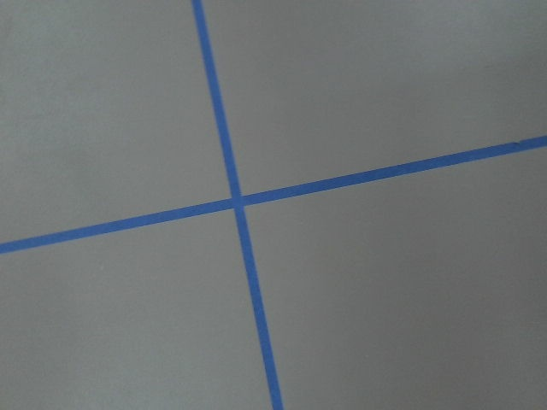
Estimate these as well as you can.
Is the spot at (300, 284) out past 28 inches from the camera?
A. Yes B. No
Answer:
B
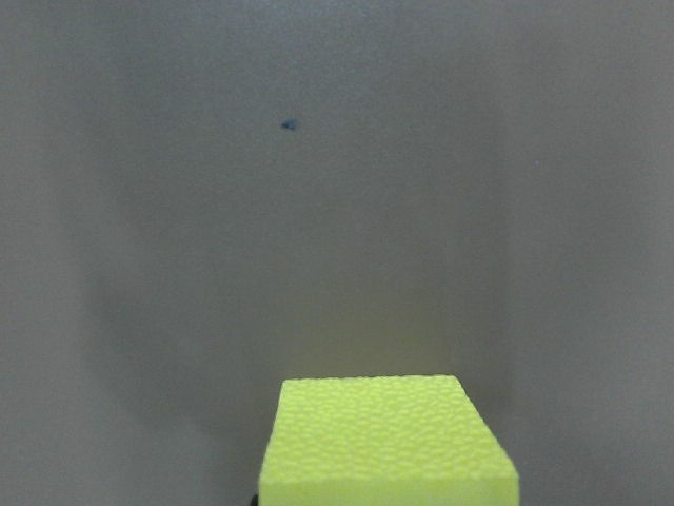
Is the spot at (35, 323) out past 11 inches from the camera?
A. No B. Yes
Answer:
A
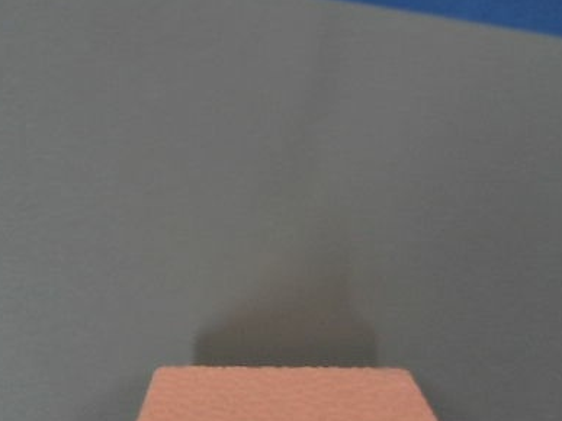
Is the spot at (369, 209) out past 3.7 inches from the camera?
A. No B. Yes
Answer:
B
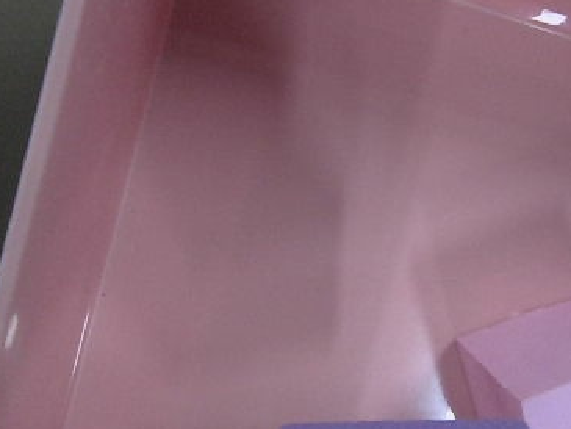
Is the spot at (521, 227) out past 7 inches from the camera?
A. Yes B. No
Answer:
A
